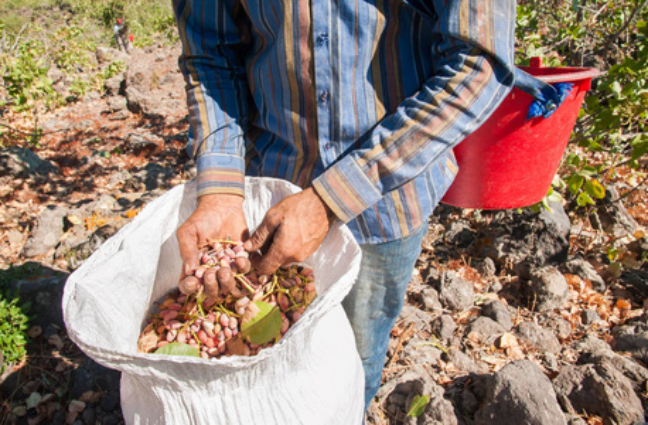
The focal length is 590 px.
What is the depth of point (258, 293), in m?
0.970
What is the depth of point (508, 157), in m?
1.338
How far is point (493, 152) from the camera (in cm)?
132.9
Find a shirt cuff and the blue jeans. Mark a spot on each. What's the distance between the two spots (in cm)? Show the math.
Shirt cuff: at (347, 189), depth ≈ 94.1 cm
Blue jeans: at (379, 301), depth ≈ 119.8 cm
Offset in the image plane ≈ 23.0 cm
Depth offset = 119.8 - 94.1 = 25.7 cm
Straight-line distance = √(offset in the image plane² + depth offset²) = √(23.0² + 25.7²) = 34.5 cm
